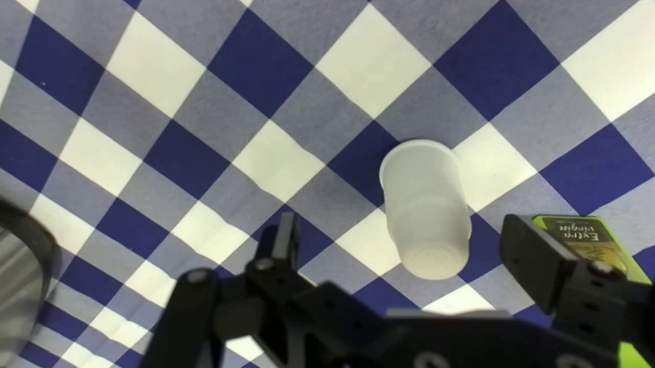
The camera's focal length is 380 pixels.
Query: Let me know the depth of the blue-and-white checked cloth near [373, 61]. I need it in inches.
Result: 7.5in
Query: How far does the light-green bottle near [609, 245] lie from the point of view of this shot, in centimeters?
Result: 19.5cm
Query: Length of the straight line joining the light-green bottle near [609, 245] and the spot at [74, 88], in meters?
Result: 0.312m
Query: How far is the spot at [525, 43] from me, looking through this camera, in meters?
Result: 0.178m
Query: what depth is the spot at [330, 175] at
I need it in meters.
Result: 0.229m
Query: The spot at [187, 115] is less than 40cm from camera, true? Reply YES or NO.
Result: YES
